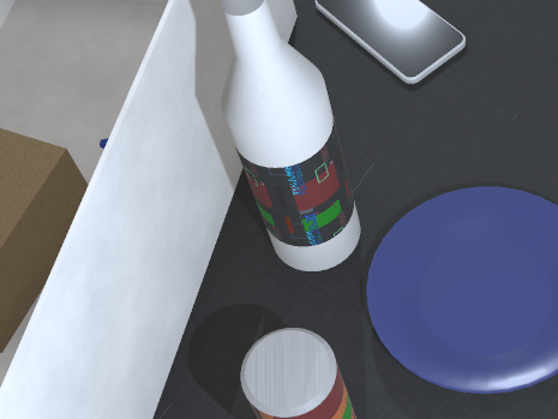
Is the phone @ (390, 23) nearer the camera than the plate @ (486, 289), or is it the reverse?
=> the plate
Is the bottle @ (285, 131) nearer the camera than the spot at (124, 66), or is it the reverse?
=> the bottle @ (285, 131)
Is the spot at (258, 286) nearer the camera than the can @ (301, 400), or is it the reverse?
=> the can @ (301, 400)
Is the spot at (534, 329) nearer the camera than the spot at (330, 389), or is it the reverse?
=> the spot at (330, 389)
I'd like the distance from the camera to the spot at (94, 354).
=> roughly 773 millimeters
Based on this photo, what's the distance between the plate @ (486, 289) and the can @ (301, 400)?
=> roughly 221 millimeters
